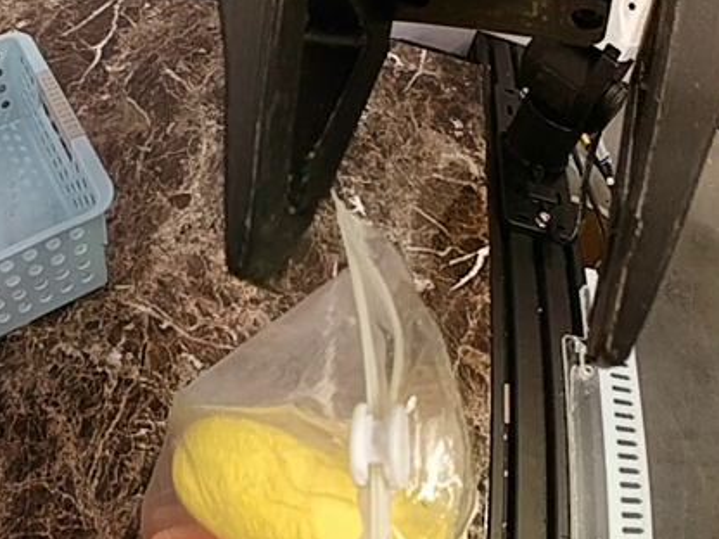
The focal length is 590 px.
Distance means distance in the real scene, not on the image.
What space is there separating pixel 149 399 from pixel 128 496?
61 mm

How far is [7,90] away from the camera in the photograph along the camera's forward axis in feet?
1.31

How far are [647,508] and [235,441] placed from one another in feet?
1.05

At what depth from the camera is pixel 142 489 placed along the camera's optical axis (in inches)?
11.84

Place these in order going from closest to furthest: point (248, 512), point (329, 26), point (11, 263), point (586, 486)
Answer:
1. point (329, 26)
2. point (248, 512)
3. point (11, 263)
4. point (586, 486)

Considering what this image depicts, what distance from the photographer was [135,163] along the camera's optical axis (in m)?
0.43

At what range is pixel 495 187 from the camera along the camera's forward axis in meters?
0.51

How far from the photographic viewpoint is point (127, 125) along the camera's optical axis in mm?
453

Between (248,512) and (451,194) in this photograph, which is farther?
(451,194)

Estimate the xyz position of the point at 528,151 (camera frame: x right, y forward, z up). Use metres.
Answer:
(0.148, 0.502, 0.104)

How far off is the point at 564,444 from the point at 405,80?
0.38 meters

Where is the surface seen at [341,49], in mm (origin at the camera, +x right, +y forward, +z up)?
(-4, 119, 46)

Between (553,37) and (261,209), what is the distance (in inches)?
3.15

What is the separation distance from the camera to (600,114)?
44.1 cm

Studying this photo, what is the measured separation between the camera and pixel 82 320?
0.35 meters

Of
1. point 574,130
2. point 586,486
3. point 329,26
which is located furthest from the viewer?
point 574,130

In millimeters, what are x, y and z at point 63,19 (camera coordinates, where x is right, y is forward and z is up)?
(-304, 520, 256)

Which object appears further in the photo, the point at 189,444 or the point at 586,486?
the point at 586,486

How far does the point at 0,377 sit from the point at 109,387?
0.07m

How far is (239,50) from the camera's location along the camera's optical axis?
84 mm

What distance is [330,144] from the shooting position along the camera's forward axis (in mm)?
116

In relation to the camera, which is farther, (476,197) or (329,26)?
(476,197)

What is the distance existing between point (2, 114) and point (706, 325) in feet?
2.07
